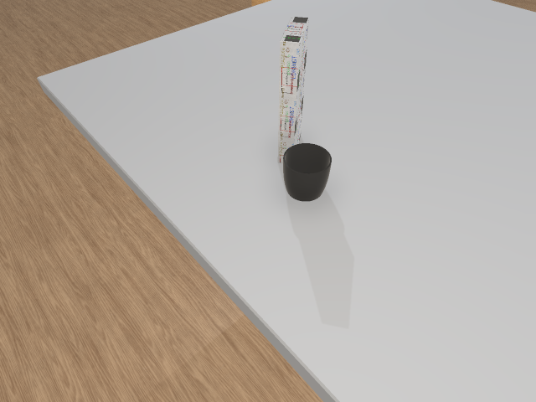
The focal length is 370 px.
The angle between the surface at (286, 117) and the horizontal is 90 degrees.
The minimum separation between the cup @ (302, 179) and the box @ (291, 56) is 0.017 m.
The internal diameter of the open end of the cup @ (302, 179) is 0.051 m.
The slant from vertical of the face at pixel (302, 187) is 4 degrees.
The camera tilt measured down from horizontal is 47 degrees.
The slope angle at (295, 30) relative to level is 0 degrees.
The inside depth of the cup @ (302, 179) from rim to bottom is 0.042 m.
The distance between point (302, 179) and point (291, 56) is 0.129 m.
